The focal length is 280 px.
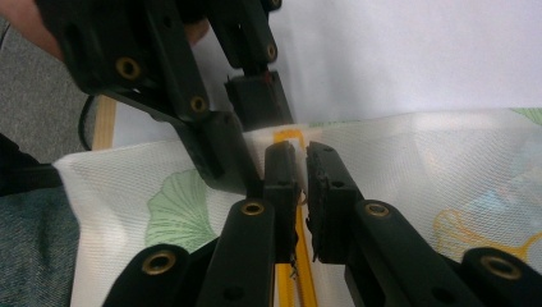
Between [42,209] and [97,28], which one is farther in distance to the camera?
[42,209]

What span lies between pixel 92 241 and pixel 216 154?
0.233 feet

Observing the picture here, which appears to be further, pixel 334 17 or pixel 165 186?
pixel 334 17

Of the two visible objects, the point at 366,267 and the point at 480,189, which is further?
the point at 480,189

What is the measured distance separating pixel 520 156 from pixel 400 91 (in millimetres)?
68

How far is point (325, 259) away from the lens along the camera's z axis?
78 mm

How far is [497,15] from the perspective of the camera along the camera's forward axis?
0.19 metres

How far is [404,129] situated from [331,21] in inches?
3.38

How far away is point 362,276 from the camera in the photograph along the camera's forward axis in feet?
0.22

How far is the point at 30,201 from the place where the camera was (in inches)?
8.53

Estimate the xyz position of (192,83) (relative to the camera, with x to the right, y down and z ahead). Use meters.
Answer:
(-0.026, -0.023, 0.092)

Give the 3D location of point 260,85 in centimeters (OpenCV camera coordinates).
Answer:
(-0.5, -3.0, 12.4)

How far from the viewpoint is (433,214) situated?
13.4 cm

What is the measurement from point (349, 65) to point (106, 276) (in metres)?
0.17

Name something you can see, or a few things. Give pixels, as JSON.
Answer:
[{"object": "zipper", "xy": [301, 269]}]

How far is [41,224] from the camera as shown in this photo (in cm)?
20.3

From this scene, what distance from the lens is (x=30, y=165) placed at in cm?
31.9

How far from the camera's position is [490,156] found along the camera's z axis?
143mm
